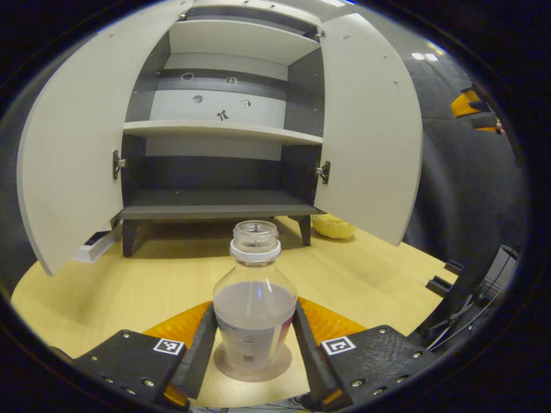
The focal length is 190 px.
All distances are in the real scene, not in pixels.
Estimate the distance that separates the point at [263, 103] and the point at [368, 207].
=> 54.7cm.
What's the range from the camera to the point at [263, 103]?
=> 58.3cm.
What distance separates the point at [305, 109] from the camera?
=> 51.1cm.
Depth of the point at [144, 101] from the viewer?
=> 32.8cm.
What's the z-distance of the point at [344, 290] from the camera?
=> 31.0cm.
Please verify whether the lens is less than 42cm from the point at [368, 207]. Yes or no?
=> Yes.
